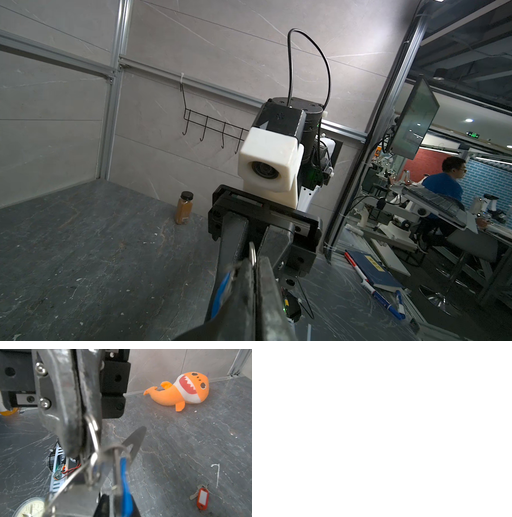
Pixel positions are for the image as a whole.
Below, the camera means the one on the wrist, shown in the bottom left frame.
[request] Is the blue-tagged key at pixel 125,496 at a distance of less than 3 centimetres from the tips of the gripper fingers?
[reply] yes
